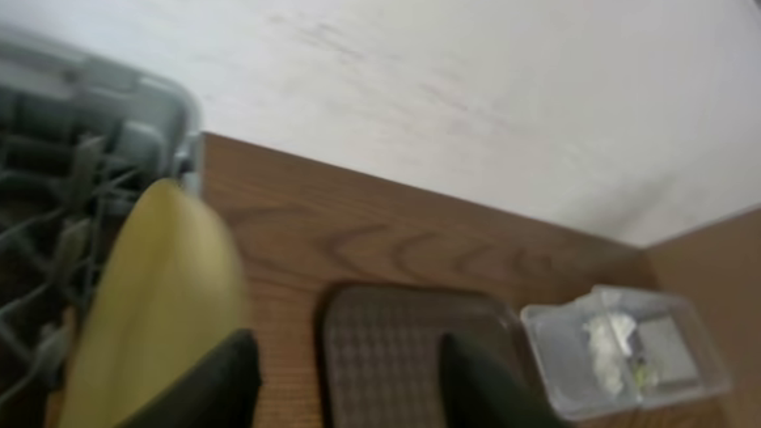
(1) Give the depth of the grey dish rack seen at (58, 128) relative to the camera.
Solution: The picture puts the grey dish rack at a depth of 28.9 centimetres.
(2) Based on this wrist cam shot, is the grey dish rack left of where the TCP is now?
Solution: Yes
